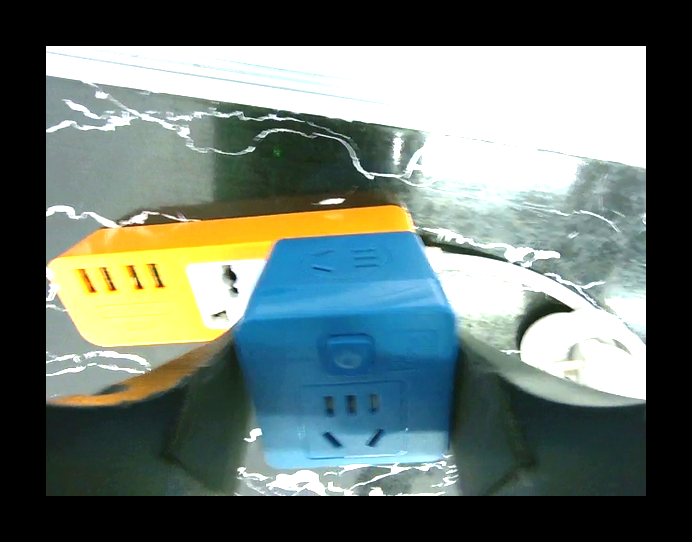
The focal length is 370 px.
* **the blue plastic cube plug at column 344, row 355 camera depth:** 4.0 inches
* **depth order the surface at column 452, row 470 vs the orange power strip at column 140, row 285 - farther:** The surface at column 452, row 470
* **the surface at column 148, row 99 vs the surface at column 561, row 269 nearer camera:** The surface at column 148, row 99
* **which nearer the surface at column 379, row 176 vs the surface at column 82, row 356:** The surface at column 379, row 176
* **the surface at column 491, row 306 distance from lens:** 7.9 inches
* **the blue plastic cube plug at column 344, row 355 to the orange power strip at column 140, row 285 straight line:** 4.3 inches
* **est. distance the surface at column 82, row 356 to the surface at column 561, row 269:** 10.9 inches
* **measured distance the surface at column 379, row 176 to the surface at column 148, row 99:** 4.0 inches
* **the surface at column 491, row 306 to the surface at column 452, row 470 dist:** 5.8 inches
